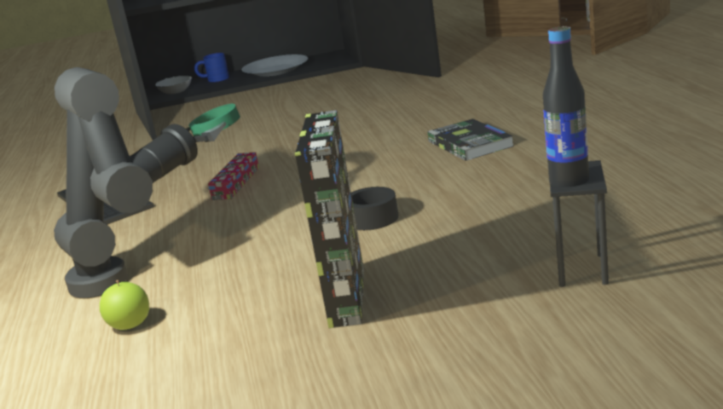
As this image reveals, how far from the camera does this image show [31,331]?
4.821ft

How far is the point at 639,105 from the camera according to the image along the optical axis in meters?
2.079

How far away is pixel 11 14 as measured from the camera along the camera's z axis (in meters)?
4.372

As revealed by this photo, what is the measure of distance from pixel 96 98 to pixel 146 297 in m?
0.355

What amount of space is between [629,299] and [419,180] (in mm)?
663

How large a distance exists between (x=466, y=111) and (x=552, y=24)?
78.4 centimetres

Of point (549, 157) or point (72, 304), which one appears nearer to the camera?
point (549, 157)

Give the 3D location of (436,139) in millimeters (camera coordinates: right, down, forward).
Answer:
(178, -154, 2020)

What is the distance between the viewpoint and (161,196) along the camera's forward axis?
2000mm

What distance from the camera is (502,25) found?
2.945m

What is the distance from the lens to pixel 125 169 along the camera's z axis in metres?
1.464

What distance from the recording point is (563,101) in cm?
122.7

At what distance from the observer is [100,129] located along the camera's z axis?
4.851 ft

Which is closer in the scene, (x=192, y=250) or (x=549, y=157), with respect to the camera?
(x=549, y=157)

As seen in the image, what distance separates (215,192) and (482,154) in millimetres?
605

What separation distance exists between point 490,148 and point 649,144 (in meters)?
0.338

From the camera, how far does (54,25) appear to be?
4.434 m

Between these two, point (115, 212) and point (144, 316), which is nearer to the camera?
point (144, 316)

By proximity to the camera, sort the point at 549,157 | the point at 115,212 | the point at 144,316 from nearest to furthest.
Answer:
the point at 549,157
the point at 144,316
the point at 115,212

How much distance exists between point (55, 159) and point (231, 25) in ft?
2.818

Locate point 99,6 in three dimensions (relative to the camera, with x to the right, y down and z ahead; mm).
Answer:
(-1360, -1028, 4448)

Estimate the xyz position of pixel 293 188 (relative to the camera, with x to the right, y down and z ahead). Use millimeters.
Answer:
(-151, -35, 1914)

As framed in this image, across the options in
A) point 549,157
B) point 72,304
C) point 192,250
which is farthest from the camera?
point 192,250
